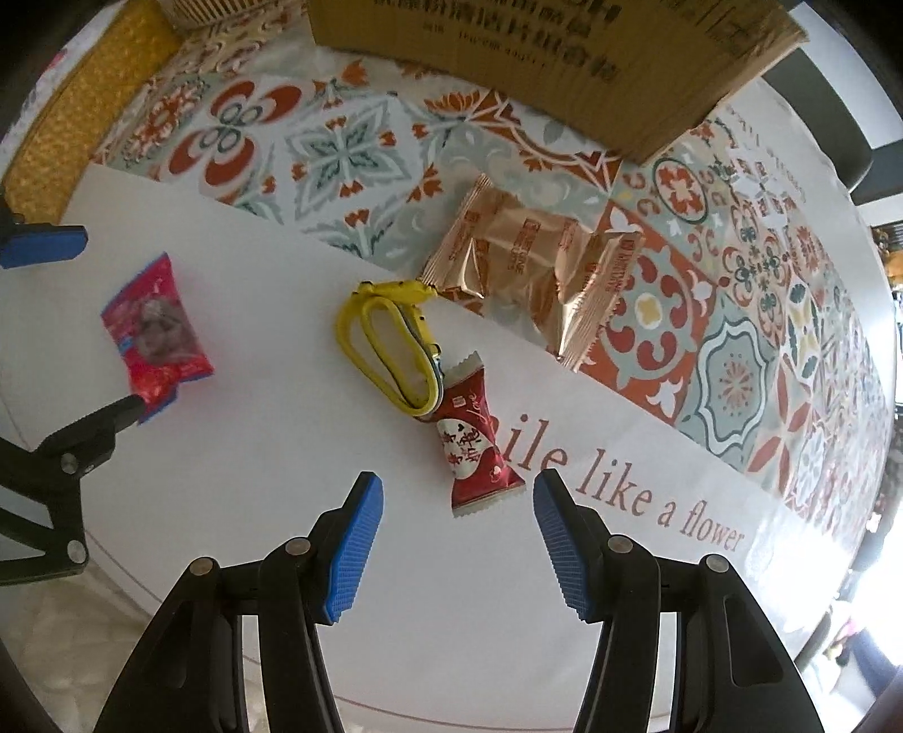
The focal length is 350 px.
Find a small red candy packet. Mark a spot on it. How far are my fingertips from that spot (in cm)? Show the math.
Where the fingertips would meet: at (459, 484), depth ≈ 12.9 cm
Small red candy packet: at (471, 445), depth ≈ 14.1 cm
Forward = object depth - fingertip depth = 14.1 - 12.9 = 1.2 cm
Right of the fingertips ≈ 0.5 cm
Down from the fingertips ≈ -1.3 cm
Total distance = sqrt(forward^2 + right^2 + down^2) = sqrt(1.2^2 + 0.5^2 + (-1.3)^2) = 1.8 cm
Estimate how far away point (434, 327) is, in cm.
15.6
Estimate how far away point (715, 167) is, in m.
0.171
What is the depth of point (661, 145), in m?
0.129
